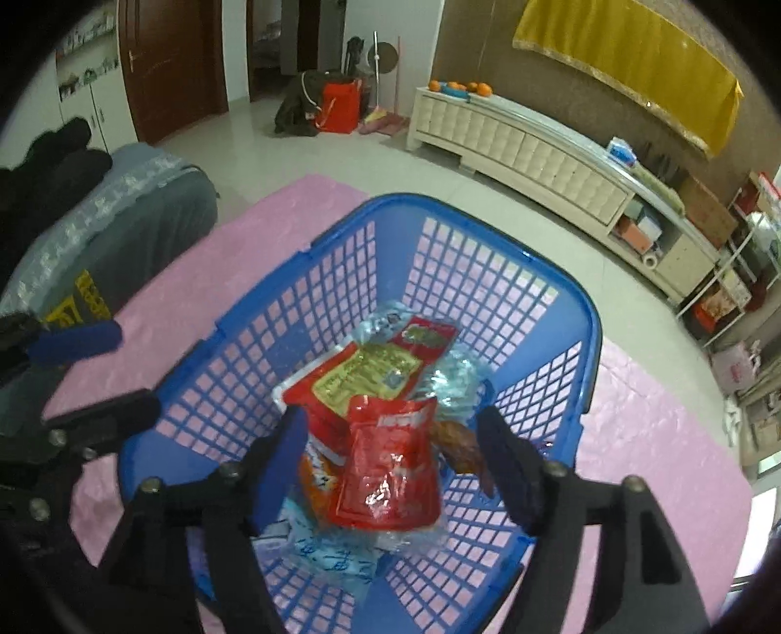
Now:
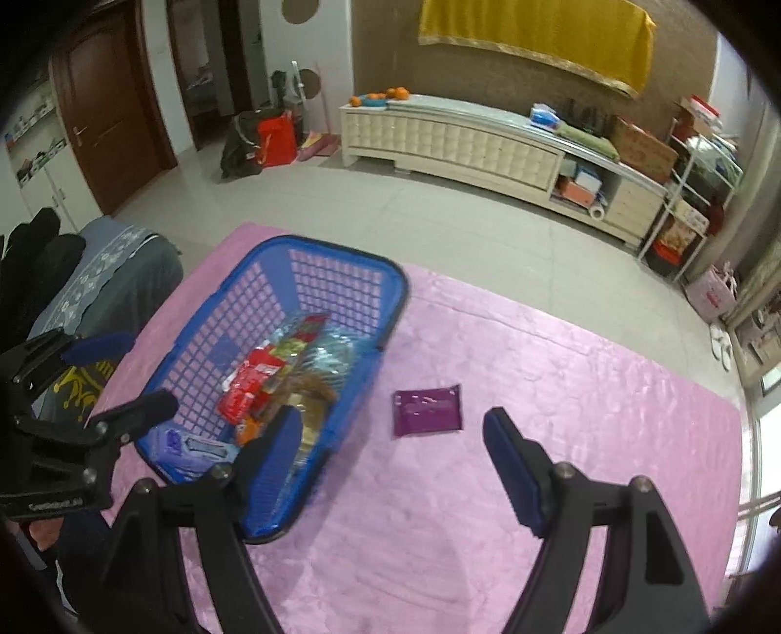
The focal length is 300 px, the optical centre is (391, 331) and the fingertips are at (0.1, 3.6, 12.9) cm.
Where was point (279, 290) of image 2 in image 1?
[382, 271]
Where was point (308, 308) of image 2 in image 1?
[413, 305]
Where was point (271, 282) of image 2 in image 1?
[378, 257]
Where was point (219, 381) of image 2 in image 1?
[271, 388]
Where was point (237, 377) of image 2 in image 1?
[297, 386]
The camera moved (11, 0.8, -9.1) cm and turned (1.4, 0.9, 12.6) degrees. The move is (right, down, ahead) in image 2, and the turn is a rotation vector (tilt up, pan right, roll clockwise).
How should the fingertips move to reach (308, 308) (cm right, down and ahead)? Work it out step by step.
In image 1: (413, 305)
Lens distortion: small
With the camera's turn undone = (413, 305) rotated by (-1.4, -0.9, -12.6) degrees = (403, 309)
Disparity in x = 403 - 308 = 95 px
Pixels from centre = 403 - 391 = 12 px
Depth = (focal length · move right - pixels from centre · move ahead) / disparity = (300 · 11 - 12 · (-9.1)) / 95 = (3300 - (-109.2)) / 95 = 3409.2 / 95 = 35.9 cm
Right of the camera ≈ -10.2 cm
Down from the camera ≈ -2.8 cm
From the fingertips = (right, down, depth) - fingertips = (-10.2, -2.8, 35.9) - (0.1, 3.6, 12.9) = (-10.3, -6.4, 23.0) cm
Would closing now pinch that exact spot? no
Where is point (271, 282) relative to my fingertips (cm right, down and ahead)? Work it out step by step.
In image 1: (378, 257)
Lens distortion: too large to triangulate
Depth ≈ 31.5 cm
Right of the camera ≈ -13.5 cm
Down from the camera ≈ -5.5 cm
From the fingertips = (right, down, depth) - fingertips = (-13.5, -5.5, 31.5) - (0.1, 3.6, 12.9) = (-13.6, -9.1, 18.6) cm
Would closing now pinch that exact spot? no
